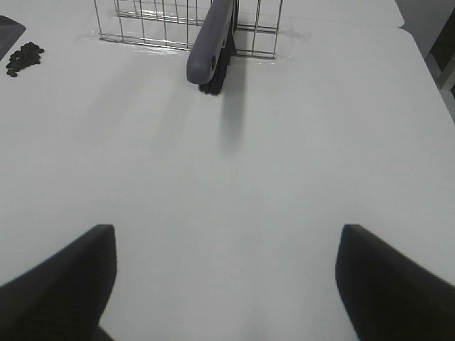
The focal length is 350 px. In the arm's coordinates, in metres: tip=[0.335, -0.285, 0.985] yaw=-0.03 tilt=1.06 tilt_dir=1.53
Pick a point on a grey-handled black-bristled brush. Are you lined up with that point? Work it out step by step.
Grey-handled black-bristled brush: at (213, 42)
Where the gripper would land if lowered vertically: below the image
Error right in the image ≈ -0.007 m
Error up in the image ≈ 0.282 m
Image right, in the arm's axes = (cos(yaw), sin(yaw)) = (cos(-0.03), sin(-0.03)) = (1.000, -0.030)
Image up, in the arm's axes = (-sin(yaw), cos(yaw)) = (0.030, 1.000)
Move = error right * image right + error up * image up = -0.007 * (1.000, -0.030) + 0.282 * (0.030, 1.000) = (0.001, 0.282) m
Target = tip + move = (0.335, -0.285) + (0.001, 0.282) = (0.336, -0.003) m
Length of the move = sqrt(0.001^2 + 0.282^2) = 0.282 m
Lined up (within 0.02 m)? 0.282 >= 0.02, so no
